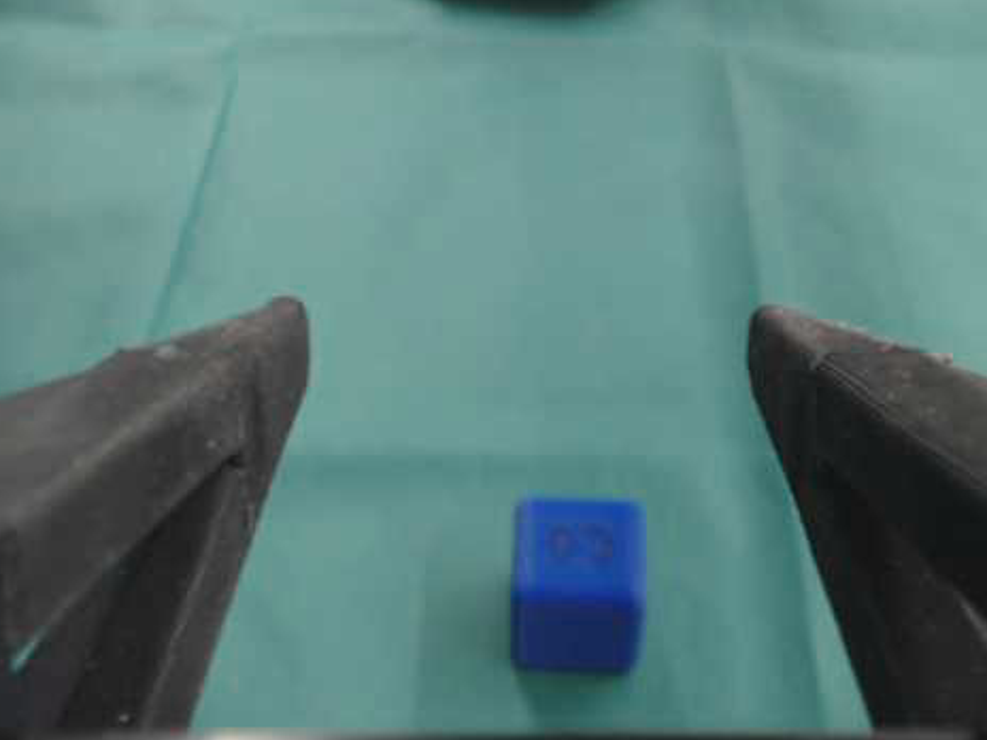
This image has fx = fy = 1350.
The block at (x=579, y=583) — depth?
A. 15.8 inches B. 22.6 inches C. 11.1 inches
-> A
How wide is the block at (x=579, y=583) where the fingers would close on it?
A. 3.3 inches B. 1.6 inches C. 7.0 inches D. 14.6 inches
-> B
